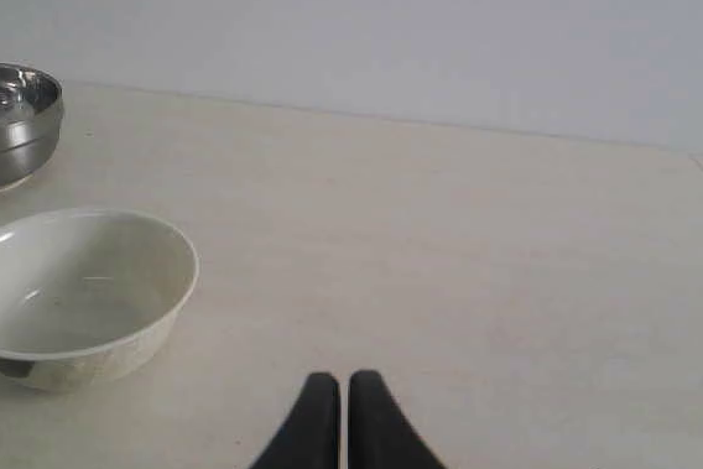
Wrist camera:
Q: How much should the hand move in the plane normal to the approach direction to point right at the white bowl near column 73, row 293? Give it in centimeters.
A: Left: 17.0 centimeters, down: 8.8 centimeters
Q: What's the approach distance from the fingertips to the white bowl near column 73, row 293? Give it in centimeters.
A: 25.2 centimeters
